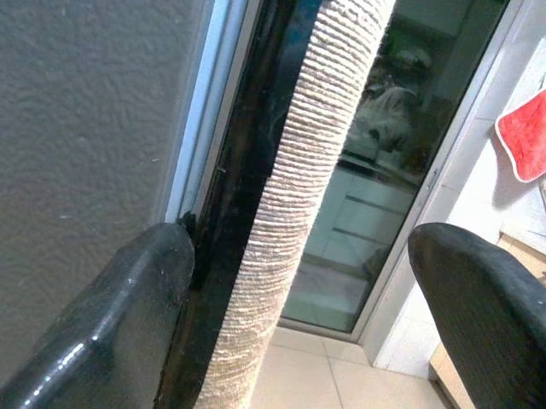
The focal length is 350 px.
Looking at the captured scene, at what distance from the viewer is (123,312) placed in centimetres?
5.7

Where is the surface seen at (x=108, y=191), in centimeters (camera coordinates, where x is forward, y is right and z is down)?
(9.2, -4.3, -0.3)

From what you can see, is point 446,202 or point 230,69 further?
point 446,202

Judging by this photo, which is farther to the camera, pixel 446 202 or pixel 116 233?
pixel 446 202

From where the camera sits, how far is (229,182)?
0.08 m

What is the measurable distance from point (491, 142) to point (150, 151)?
48.72 inches

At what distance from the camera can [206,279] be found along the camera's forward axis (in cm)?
8.7

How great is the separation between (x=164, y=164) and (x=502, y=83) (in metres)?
1.27

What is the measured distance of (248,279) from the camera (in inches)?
3.44

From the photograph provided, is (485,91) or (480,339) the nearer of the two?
(480,339)

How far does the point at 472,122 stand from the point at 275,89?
1280 mm

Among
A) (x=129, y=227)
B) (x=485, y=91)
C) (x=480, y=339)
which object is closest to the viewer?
(x=480, y=339)

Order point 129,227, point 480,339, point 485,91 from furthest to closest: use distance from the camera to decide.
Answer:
point 485,91, point 129,227, point 480,339

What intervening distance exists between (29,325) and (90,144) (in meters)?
0.06

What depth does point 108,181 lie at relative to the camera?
9.2 centimetres

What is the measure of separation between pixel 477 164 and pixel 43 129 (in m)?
1.24

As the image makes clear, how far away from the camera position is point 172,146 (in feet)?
0.28

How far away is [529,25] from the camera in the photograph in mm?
1015

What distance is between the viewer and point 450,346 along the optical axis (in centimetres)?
7.9

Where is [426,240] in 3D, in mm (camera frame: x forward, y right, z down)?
(90, 39, 9)

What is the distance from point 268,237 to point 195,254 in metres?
0.02

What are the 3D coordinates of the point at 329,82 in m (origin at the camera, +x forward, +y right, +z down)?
(0.073, 0.012, -0.026)

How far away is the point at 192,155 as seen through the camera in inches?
3.39
